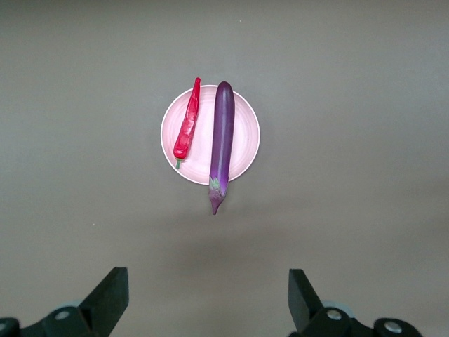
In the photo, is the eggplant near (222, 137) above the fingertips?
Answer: Yes.
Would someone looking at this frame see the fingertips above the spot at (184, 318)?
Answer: Yes.
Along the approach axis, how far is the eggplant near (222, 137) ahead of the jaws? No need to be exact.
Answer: 34 cm.
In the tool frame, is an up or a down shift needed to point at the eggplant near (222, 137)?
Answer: Up.
